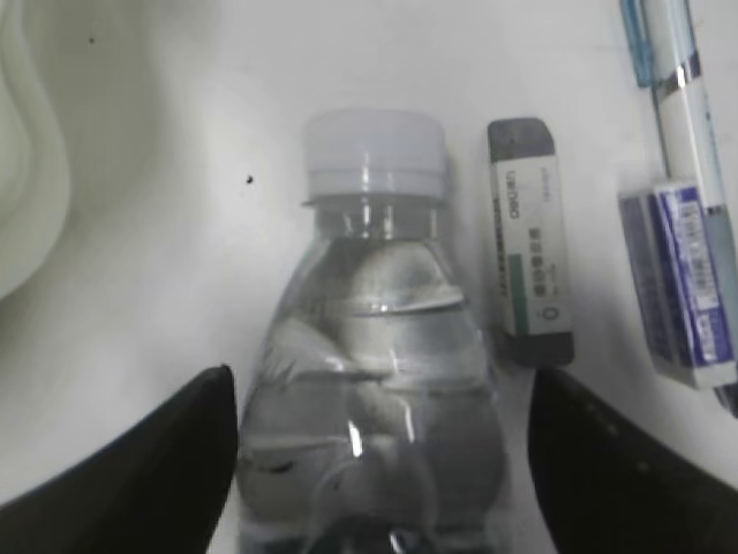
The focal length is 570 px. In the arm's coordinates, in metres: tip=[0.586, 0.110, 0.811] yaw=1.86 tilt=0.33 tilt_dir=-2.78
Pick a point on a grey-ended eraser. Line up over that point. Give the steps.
Grey-ended eraser: at (529, 259)
Going straight down, the gripper lands at: (383, 375)
Offset right in the image ~ 0.038 m
Offset up in the image ~ 0.034 m
Image right, in the arm's axes = (cos(yaw), sin(yaw)) = (cos(1.86), sin(1.86)) = (-0.285, 0.958)
Image up, in the arm's axes = (-sin(yaw), cos(yaw)) = (-0.958, -0.285)
Move = offset right * image right + offset up * image up = 0.038 * (-0.285, 0.958) + 0.034 * (-0.958, -0.285) = (-0.043, 0.027) m
New position = tip + move = (0.586, 0.110) + (-0.043, 0.027) = (0.543, 0.137) m
Distance to move = sqrt((-0.043)**2 + 0.027**2) = 0.051 m
Lined up to begin with (within 0.02 m)? 0.051 >= 0.02, so no
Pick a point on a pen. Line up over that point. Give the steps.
Pen: at (676, 68)
Going straight down, the gripper lands at: (383, 375)
Offset right in the image ~ 0.077 m
Offset up in the image ~ 0.084 m
Image right, in the arm's axes = (cos(yaw), sin(yaw)) = (cos(1.86), sin(1.86)) = (-0.285, 0.958)
Image up, in the arm's axes = (-sin(yaw), cos(yaw)) = (-0.958, -0.285)
Move = offset right * image right + offset up * image up = 0.077 * (-0.285, 0.958) + 0.084 * (-0.958, -0.285) = (-0.102, 0.050) m
New position = tip + move = (0.586, 0.110) + (-0.102, 0.050) = (0.484, 0.160) m
Distance to move = sqrt((-0.102)**2 + 0.050**2) = 0.114 m
Lined up to begin with (within 0.02 m)? 0.114 >= 0.02, so no
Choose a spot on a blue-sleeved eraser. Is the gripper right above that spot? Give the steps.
Blue-sleeved eraser: at (680, 283)
Going straight down, the gripper lands at: (383, 375)
Offset right in the image ~ 0.073 m
Offset up in the image ~ 0.028 m
Image right, in the arm's axes = (cos(yaw), sin(yaw)) = (cos(1.86), sin(1.86)) = (-0.285, 0.958)
Image up, in the arm's axes = (-sin(yaw), cos(yaw)) = (-0.958, -0.285)
Move = offset right * image right + offset up * image up = 0.073 * (-0.285, 0.958) + 0.028 * (-0.958, -0.285) = (-0.048, 0.062) m
New position = tip + move = (0.586, 0.110) + (-0.048, 0.062) = (0.538, 0.172) m
Distance to move = sqrt((-0.048)**2 + 0.062**2) = 0.078 m
Lined up (within 0.02 m)? 0.078 >= 0.02, so no
